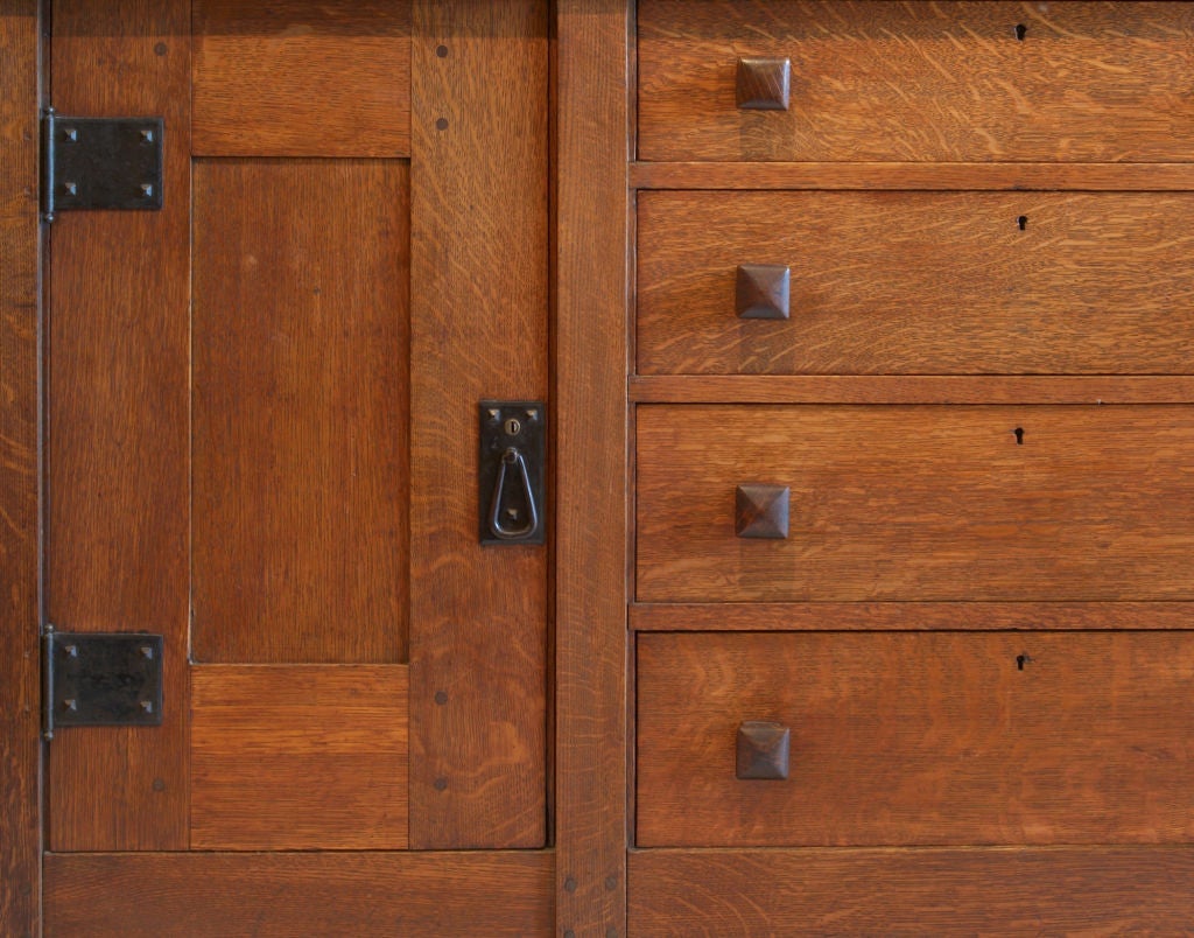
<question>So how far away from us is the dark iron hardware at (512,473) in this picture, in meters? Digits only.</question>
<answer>1.4</answer>
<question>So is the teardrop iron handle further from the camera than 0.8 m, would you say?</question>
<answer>yes</answer>
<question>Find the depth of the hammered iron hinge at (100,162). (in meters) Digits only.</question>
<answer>1.3</answer>
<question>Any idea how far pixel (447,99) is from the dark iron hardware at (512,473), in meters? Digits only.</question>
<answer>0.3</answer>
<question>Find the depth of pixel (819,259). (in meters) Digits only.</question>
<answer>1.4</answer>
